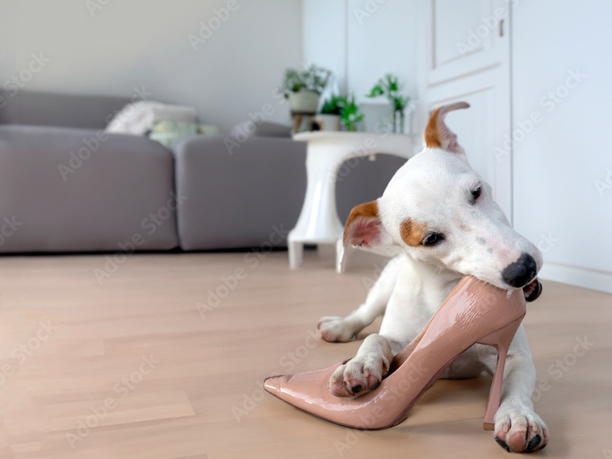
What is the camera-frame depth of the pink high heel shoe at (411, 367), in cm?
73.3
